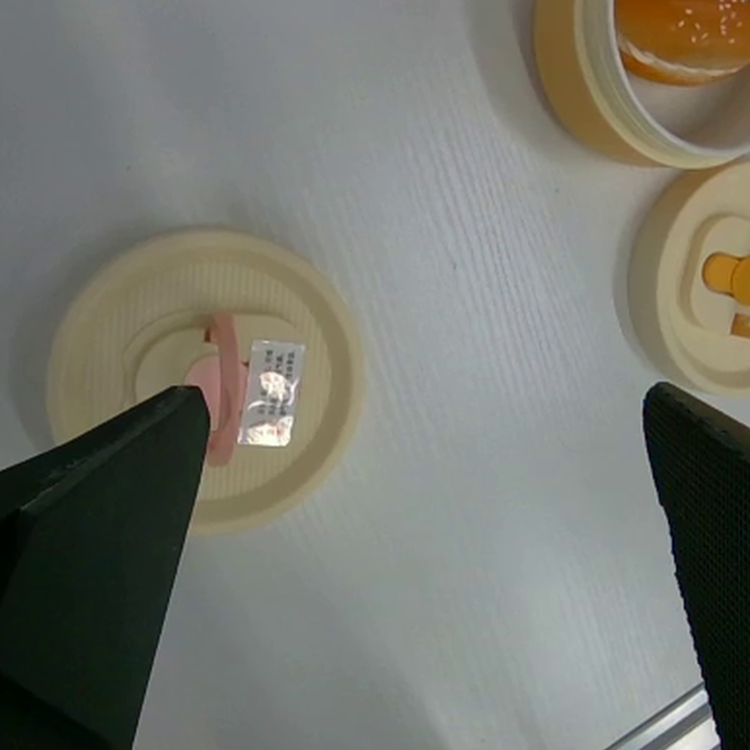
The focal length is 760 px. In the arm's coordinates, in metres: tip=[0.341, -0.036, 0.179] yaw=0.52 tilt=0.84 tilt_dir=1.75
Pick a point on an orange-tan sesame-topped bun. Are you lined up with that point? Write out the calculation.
Orange-tan sesame-topped bun: pixel (696, 4)
Where the gripper would land if it went straight down: (289, 326)
Offset right in the image ≈ 0.148 m
Offset up in the image ≈ 0.119 m
Image right, in the arm's axes = (cos(yaw), sin(yaw)) = (cos(0.52), sin(0.52)) = (0.868, 0.497)
Image up, in the arm's axes = (-sin(yaw), cos(yaw)) = (-0.497, 0.868)
Move = offset right × image right + offset up × image up = 0.148 × (0.868, 0.497) + 0.119 × (-0.497, 0.868) = (0.069, 0.177) m
New position = tip + move = (0.341, -0.036) + (0.069, 0.177) = (0.410, 0.141) m
Length of the move = √(0.069² + 0.177²) = 0.190 m
Lined up (within 0.02 m)? 0.190 ≥ 0.02, so no
